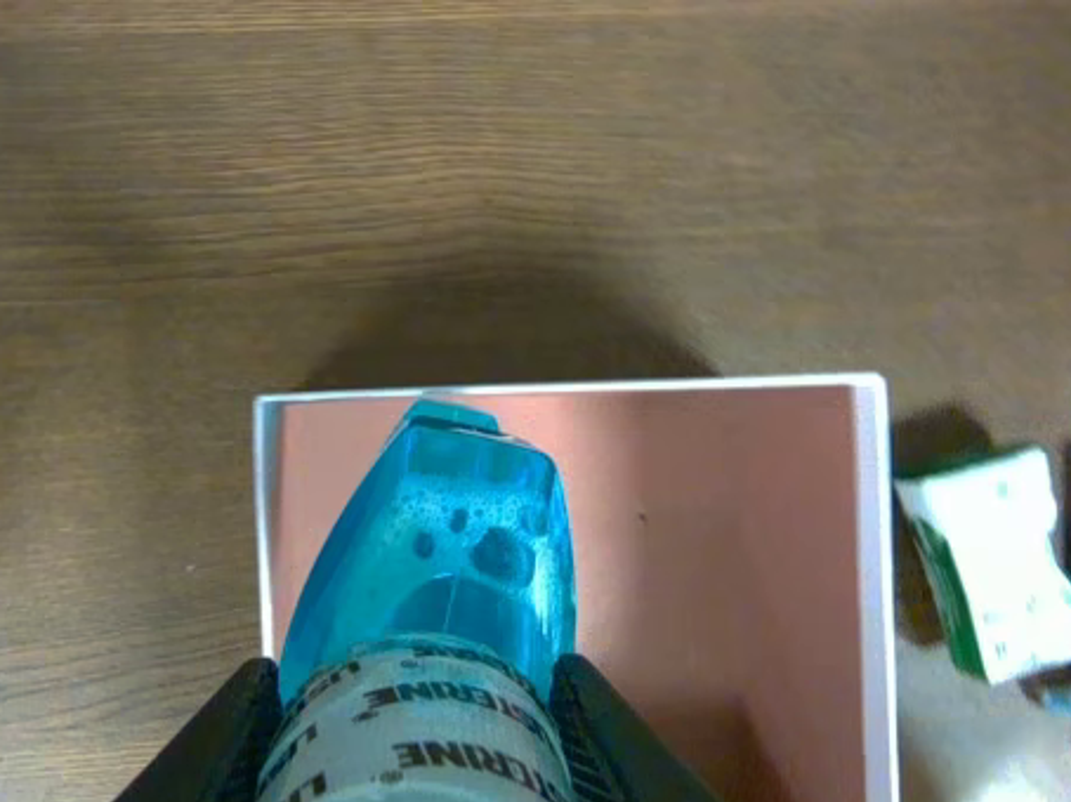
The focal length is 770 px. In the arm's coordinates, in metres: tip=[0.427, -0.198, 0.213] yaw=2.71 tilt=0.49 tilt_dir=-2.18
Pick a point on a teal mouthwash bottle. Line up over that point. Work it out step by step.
Teal mouthwash bottle: at (447, 555)
Where the gripper would land: (416, 697)
Gap right in the picture ≈ 0.003 m
Gap up in the picture ≈ 0.017 m
Picture right, in the arm's axes = (cos(yaw), sin(yaw)) = (cos(2.71), sin(2.71)) = (-0.908, 0.418)
Picture up, in the arm's axes = (-sin(yaw), cos(yaw)) = (-0.418, -0.908)
Move = gap right · picture right + gap up · picture up = 0.003 · (-0.908, 0.418) + 0.017 · (-0.418, -0.908) = (-0.010, -0.014) m
New position = tip + move = (0.427, -0.198) + (-0.010, -0.014) = (0.417, -0.212) m
Distance to move = √((-0.010)² + (-0.014)²) = 0.017 m
Lined up to begin with (within 0.02 m)? 0.017 < 0.02, so yes
